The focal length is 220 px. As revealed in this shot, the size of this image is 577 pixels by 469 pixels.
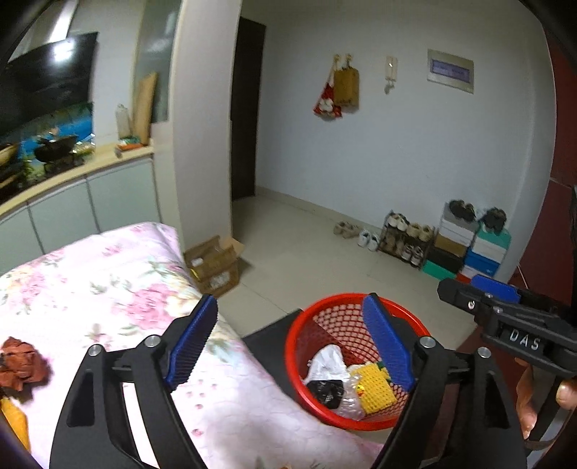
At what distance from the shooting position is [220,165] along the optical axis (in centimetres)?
103.2

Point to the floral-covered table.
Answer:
(108,274)

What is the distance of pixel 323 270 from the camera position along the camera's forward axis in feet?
4.710

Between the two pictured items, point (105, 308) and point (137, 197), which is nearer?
point (105, 308)

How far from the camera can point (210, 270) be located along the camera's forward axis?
1.039 meters

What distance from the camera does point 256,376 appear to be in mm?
187

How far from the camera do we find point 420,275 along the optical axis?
1431 mm

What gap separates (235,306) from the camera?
110.9 centimetres

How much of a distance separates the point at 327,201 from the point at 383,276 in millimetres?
953

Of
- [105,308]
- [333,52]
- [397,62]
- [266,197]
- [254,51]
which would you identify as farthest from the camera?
[266,197]

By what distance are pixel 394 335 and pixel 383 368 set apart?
269 millimetres

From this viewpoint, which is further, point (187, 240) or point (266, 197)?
point (266, 197)

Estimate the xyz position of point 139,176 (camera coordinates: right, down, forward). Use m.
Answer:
(-0.774, -0.324, 0.930)

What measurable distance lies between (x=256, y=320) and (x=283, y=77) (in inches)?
83.47

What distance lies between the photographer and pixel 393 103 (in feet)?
4.428

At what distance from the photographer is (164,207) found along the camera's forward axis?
1045 millimetres

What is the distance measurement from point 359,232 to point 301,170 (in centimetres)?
83.0

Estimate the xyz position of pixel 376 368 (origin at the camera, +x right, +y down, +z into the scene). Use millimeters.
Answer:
(130, 190, 270)
